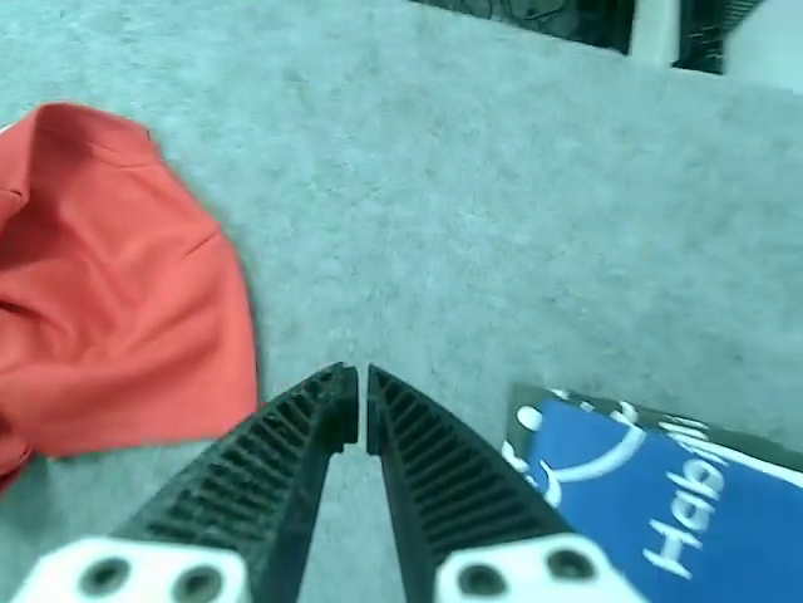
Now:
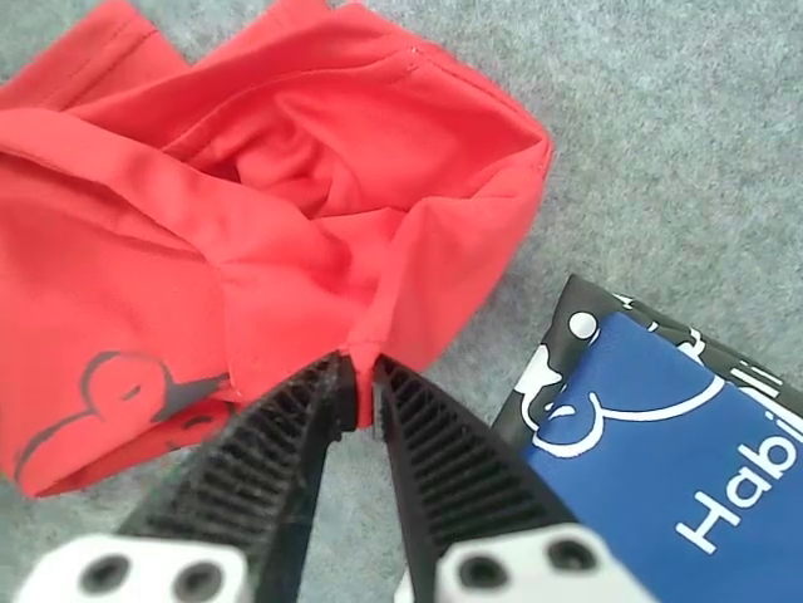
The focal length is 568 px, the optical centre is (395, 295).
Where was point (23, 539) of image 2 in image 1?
out of view
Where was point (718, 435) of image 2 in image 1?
[648, 470]
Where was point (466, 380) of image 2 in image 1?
hidden
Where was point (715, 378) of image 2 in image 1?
[630, 427]
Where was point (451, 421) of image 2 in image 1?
on the gripper
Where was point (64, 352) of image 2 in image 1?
hidden
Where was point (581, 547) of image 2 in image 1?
on the gripper
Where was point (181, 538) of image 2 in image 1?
on the gripper
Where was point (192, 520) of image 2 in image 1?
on the gripper
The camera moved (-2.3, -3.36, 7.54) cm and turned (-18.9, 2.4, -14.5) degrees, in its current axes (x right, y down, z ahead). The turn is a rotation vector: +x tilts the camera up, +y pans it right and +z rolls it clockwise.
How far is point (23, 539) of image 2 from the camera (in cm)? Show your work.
Same point in image 1: out of view, so can't triangulate
Depth by eye ≈ 22.7 cm
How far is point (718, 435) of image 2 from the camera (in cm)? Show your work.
Same point in image 1: (648, 470)
Lens distortion: small
Without the rotation = (648, 470) rotated by (18.9, -2.4, 14.5) degrees = (581, 328)
Disparity in x = 581 − 718 = -137 px
Pixels from centre = 581 − 395 = 186 px
Depth = (focal length × move right − pixels from centre × move ahead) ÷ disparity = (568 × (-2.3) − 186 × 7.54) ÷ (-137) = (-1306.4 − 1402.44) ÷ (-137) = -2708.84 ÷ (-137) = 19.8 cm
